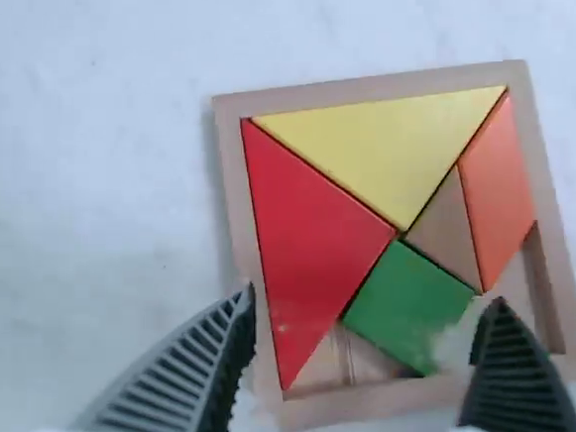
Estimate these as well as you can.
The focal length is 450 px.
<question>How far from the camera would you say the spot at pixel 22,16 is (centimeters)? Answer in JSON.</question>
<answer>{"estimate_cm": 17.0}</answer>
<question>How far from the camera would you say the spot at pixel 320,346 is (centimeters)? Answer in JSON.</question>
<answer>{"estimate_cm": 16.1}</answer>
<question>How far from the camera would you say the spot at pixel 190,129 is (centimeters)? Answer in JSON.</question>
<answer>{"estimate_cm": 17.0}</answer>
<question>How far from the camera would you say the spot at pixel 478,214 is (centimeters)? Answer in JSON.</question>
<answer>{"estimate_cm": 16.3}</answer>
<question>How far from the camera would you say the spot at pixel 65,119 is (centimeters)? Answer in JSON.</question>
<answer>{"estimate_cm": 16.7}</answer>
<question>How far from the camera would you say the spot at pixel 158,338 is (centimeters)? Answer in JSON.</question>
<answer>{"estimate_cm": 15.9}</answer>
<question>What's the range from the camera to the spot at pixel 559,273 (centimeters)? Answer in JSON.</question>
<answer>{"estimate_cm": 16.5}</answer>
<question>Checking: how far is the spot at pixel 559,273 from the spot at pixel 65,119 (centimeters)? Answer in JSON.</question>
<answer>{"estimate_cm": 19.0}</answer>
